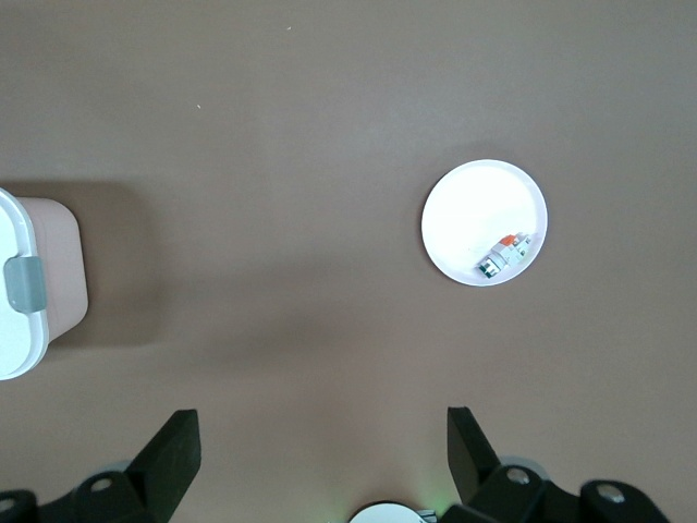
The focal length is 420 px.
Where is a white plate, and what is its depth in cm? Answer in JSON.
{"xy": [468, 208], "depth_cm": 62.2}
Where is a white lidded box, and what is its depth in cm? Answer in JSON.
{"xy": [22, 327], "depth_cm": 49.4}
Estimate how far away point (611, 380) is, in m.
0.677
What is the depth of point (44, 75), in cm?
58.8
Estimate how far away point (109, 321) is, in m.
0.651
